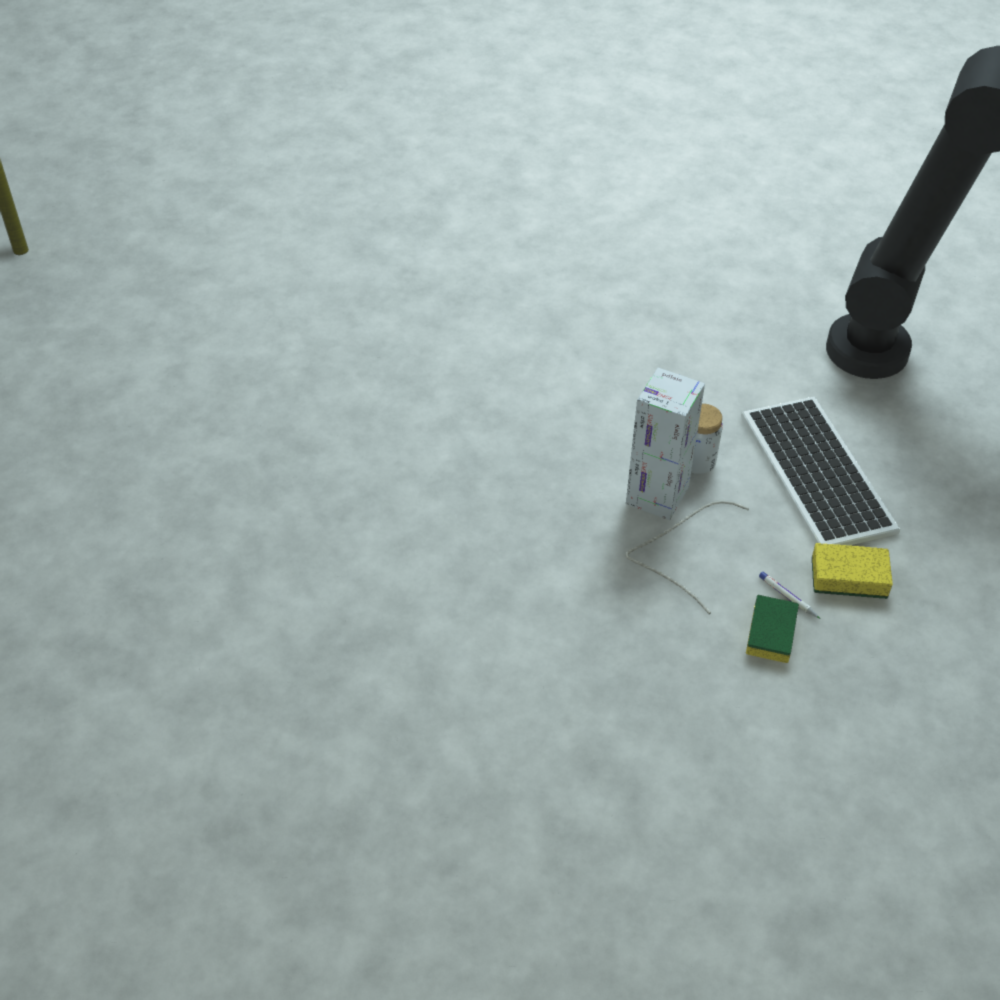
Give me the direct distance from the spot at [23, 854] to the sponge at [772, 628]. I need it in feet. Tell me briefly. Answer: Just about 3.4 feet.
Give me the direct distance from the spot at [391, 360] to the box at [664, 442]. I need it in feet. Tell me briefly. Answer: Just about 1.9 feet.
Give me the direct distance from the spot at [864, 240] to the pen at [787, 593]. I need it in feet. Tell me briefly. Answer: Just about 2.9 feet.
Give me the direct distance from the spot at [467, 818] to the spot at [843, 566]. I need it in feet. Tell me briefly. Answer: Just about 2.2 feet.
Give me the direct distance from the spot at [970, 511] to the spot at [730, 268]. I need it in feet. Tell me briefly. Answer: Just about 2.2 feet.
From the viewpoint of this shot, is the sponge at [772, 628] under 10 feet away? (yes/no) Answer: Yes.
